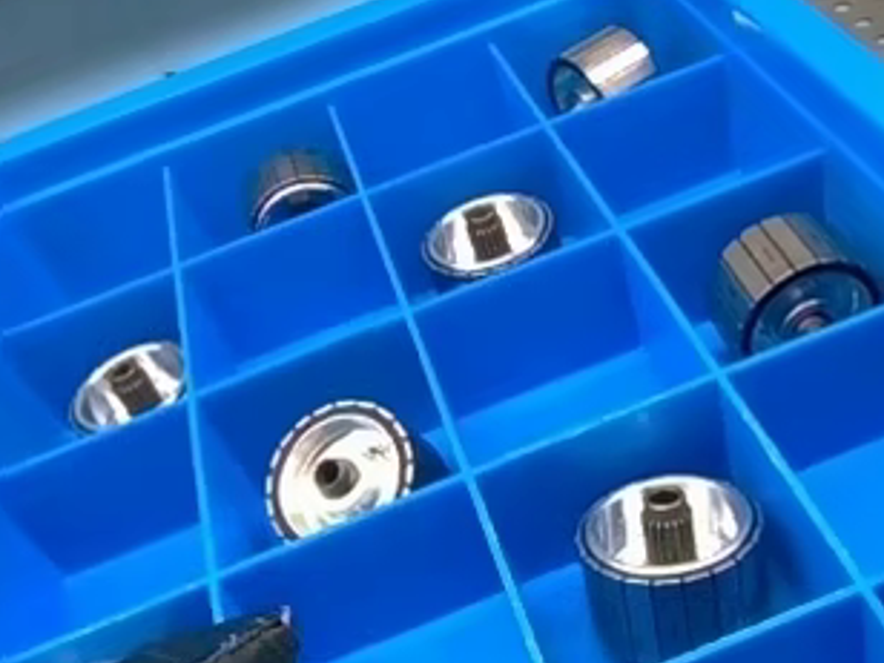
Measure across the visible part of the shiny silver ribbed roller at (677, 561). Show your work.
True span: about 3.2 cm
Opposite edges: (590, 591), (759, 535)
Span in pixels = sqrt((759 - 590)^2 + (591 - 535)^2) = 178 px
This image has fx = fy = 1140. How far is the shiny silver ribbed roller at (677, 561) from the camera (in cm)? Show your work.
Distance = focal length * true span / span in pixels = 1140 * 3.2 / 178 = 20.5 cm
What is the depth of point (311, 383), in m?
0.252
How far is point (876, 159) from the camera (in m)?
0.232
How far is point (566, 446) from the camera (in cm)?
22.0
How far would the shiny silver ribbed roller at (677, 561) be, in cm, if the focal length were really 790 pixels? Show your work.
Distance = focal length * true span / span in pixels = 790 * 3.2 / 178 = 14.2 cm
